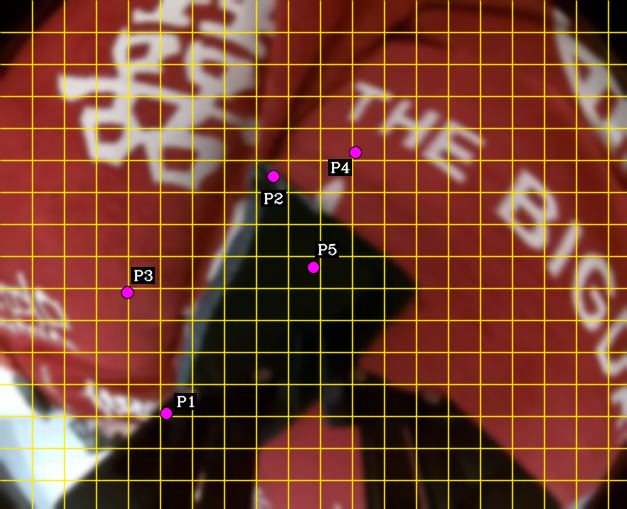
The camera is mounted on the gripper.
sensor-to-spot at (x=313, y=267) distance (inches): 5.9
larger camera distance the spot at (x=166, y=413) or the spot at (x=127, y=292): spot at (x=127, y=292)
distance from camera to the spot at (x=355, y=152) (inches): 5.5
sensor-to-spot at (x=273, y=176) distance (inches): 7.0
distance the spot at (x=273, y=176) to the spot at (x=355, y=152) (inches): 2.7
